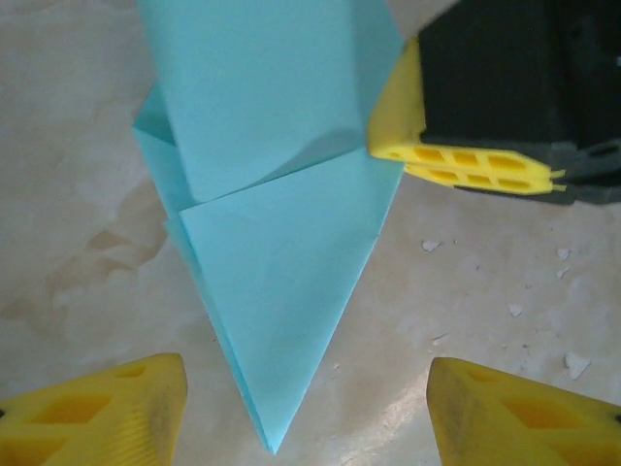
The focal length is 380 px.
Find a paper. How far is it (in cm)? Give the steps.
Position in the image: (277, 198)
Endpoints: (167, 226), (381, 226)
Size in pixels = 381 − 167 = 214 px
Actual size ≈ 8.1 cm
Distance = focal length × actual size ÷ size in pixels = 380 × 8.1 ÷ 214 = 14.4 cm
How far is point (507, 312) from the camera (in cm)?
18.7
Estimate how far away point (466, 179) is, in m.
0.133
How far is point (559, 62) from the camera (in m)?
0.093
